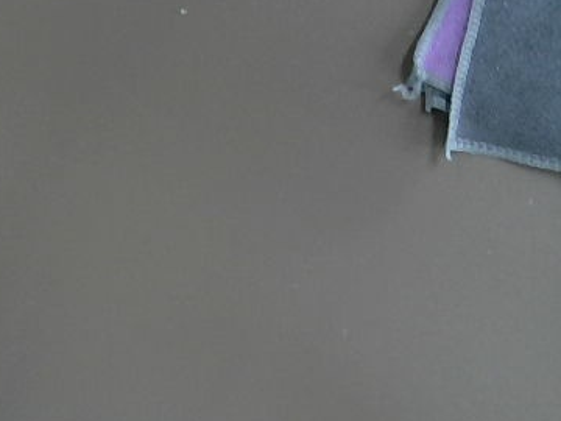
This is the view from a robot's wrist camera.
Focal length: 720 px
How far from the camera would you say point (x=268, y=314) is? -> ~37 cm.
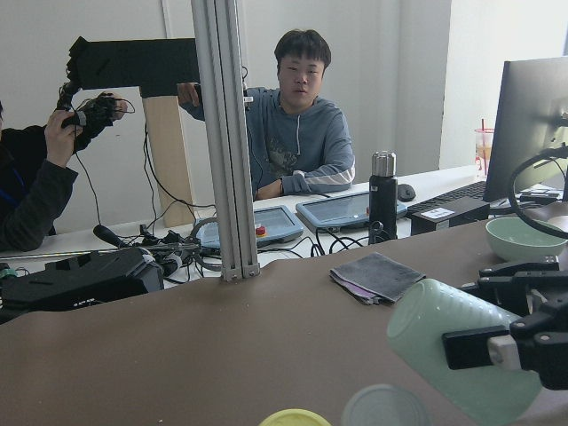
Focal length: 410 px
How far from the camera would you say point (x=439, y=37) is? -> ~218 cm.
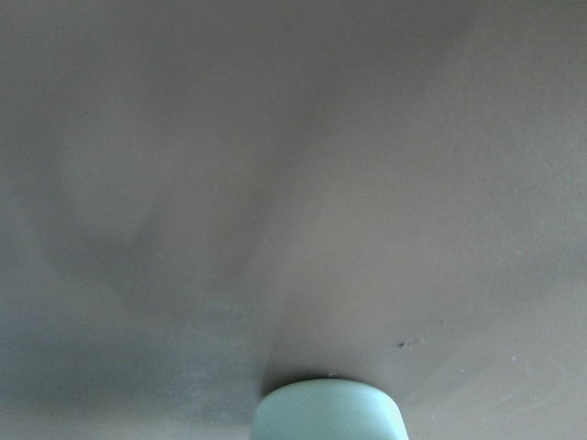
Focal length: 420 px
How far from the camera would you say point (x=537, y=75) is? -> ~8 cm.
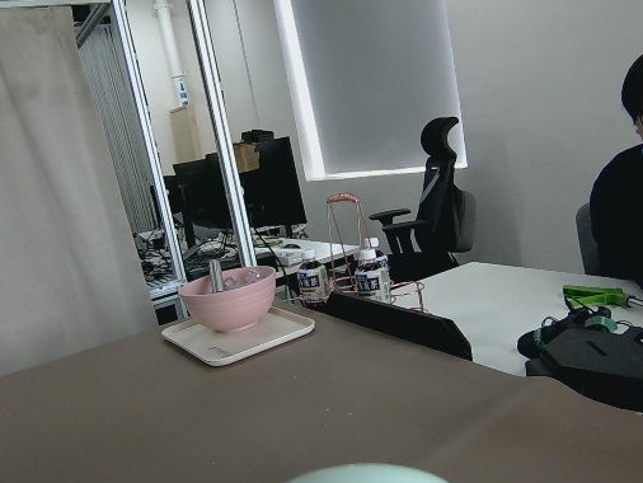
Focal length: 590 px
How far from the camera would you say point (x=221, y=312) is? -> ~112 cm.
